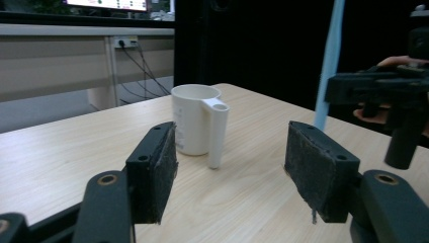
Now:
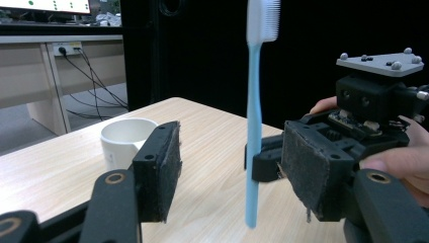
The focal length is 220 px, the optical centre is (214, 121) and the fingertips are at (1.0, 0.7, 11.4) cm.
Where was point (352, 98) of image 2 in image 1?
[425, 45]
